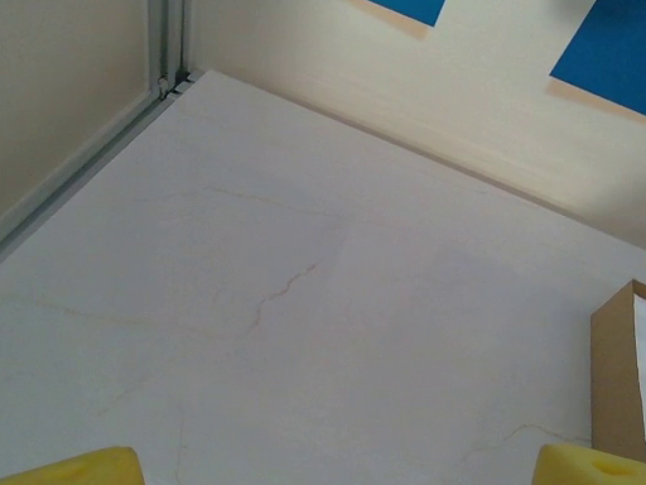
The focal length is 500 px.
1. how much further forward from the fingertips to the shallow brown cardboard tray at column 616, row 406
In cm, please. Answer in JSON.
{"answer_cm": 23.2}
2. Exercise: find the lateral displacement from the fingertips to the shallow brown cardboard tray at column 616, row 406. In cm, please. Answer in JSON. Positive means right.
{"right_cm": 21.6}
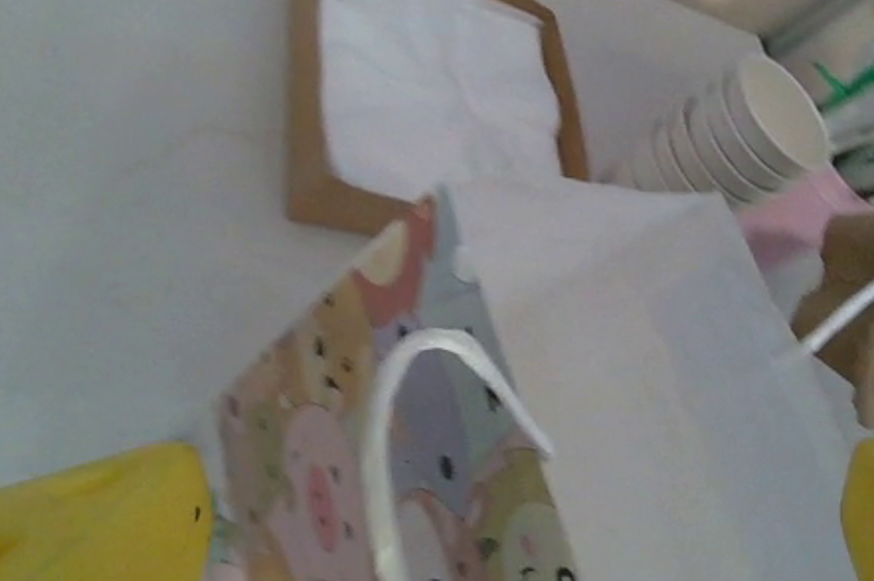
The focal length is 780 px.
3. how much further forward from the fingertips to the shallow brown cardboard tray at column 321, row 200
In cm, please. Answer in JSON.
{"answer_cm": 33.7}
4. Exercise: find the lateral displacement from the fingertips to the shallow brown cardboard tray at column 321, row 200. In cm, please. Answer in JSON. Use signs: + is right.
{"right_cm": -11.6}
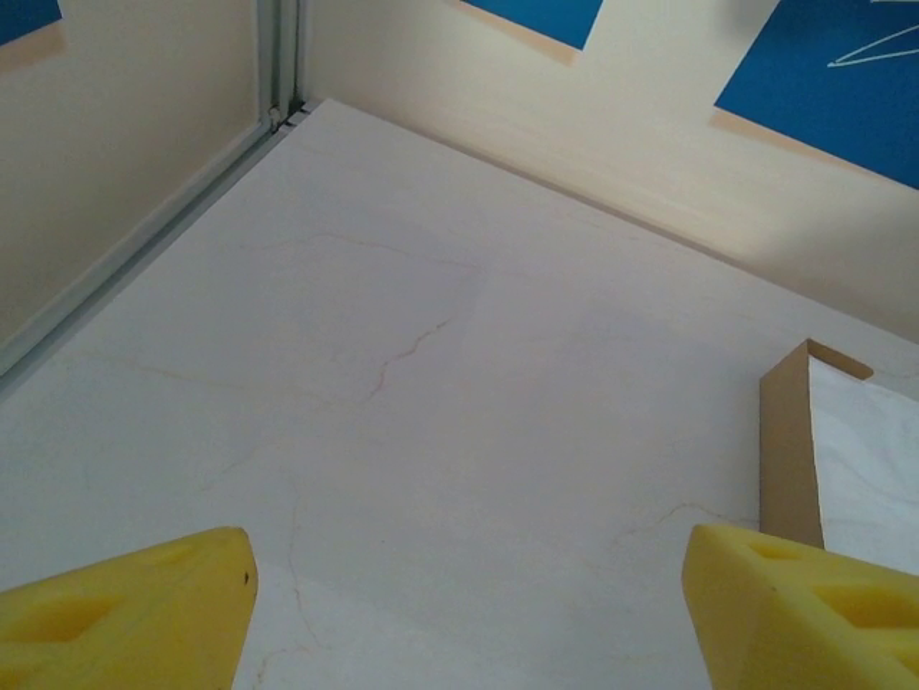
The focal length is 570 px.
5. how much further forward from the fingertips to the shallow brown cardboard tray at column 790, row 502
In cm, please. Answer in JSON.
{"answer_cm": 21.8}
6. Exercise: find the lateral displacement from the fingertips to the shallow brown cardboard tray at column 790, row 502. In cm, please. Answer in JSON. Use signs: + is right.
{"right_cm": 21.3}
